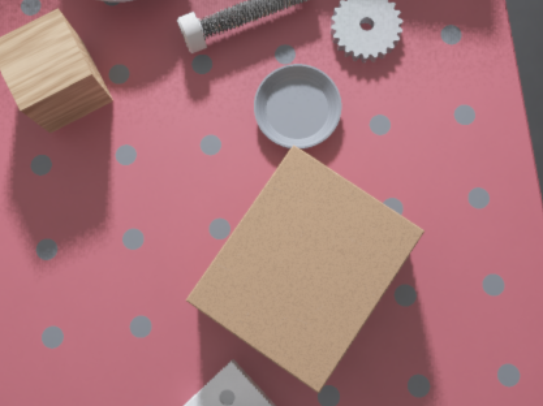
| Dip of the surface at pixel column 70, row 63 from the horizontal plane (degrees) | 0° |
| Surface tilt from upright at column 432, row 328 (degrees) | 90° |
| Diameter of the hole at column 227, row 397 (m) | 0.010 metres |
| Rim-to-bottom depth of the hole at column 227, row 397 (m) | 0.007 metres |
